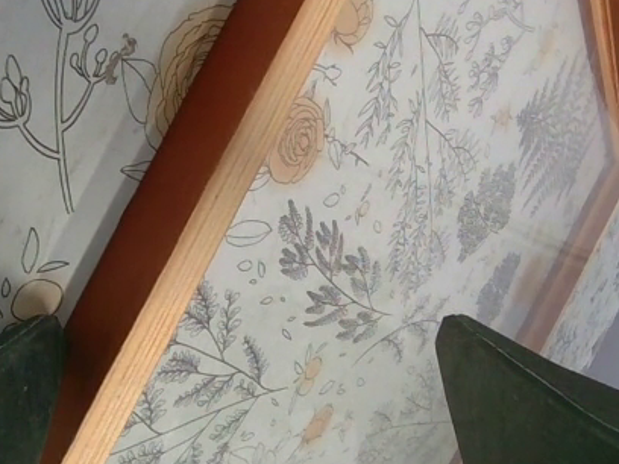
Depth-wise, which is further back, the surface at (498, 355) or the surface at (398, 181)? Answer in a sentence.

I think the surface at (398, 181).

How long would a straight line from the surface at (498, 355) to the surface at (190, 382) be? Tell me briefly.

About 11.1 cm, straight-line.

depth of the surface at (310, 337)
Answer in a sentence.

Its depth is about 24.7 cm.

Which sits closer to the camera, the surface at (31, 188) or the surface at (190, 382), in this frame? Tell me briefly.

the surface at (31, 188)

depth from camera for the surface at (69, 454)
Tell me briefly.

About 14.4 cm.

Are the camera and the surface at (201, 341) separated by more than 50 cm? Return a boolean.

false

